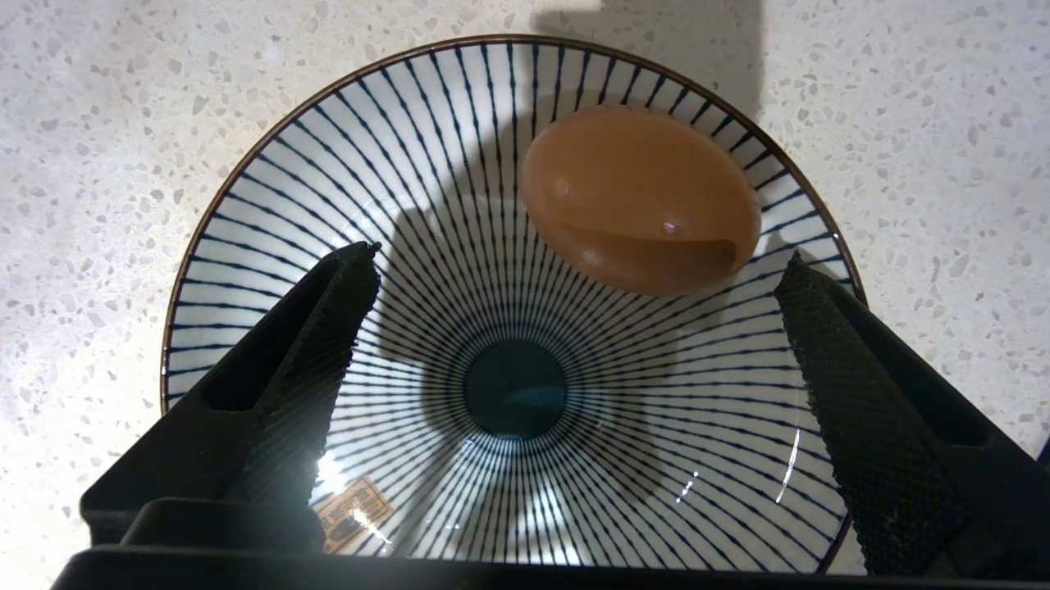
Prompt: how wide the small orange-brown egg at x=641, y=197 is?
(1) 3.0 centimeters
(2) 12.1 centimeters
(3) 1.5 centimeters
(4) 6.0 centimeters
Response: 4

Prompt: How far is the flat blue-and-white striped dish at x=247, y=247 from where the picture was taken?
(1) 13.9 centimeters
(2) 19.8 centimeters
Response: 1

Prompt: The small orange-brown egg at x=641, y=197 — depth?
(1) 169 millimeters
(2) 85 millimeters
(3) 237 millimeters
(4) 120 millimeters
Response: 4

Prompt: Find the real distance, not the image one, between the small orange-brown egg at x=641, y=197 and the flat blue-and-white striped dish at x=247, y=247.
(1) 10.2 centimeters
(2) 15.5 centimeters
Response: 1

